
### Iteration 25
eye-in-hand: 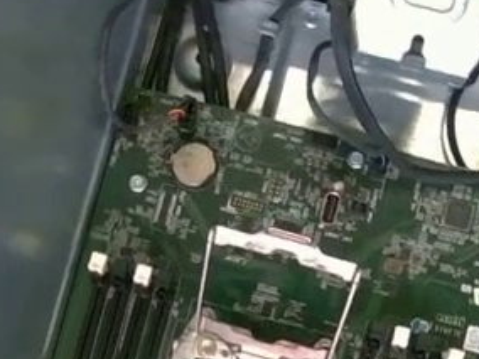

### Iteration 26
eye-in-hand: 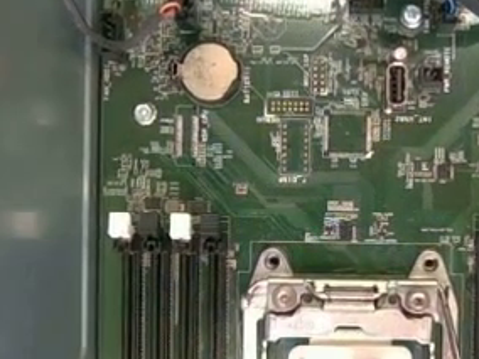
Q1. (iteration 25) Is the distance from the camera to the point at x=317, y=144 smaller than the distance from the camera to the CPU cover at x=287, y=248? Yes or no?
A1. no

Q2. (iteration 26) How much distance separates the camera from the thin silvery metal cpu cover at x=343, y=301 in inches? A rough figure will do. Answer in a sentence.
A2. The depth is 9 inches.

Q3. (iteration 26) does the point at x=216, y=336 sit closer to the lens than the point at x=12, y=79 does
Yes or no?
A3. no

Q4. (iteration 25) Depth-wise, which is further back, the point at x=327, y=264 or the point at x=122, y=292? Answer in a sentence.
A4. The point at x=122, y=292 is farther.

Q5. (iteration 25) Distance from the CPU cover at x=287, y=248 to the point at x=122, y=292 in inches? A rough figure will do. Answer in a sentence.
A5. I'd say 3 inches.

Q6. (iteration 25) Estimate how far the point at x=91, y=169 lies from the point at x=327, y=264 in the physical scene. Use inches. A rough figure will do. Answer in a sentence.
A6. That's roughly 5 inches.

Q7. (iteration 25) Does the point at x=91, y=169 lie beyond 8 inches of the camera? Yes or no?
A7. yes

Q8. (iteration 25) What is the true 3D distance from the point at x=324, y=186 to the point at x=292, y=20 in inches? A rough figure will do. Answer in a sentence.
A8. I get 3 inches.

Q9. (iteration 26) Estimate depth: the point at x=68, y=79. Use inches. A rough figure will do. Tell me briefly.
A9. Estimated at 9 inches.

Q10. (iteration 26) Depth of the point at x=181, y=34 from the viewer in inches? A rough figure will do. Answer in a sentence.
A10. I'd estimate 10 inches.

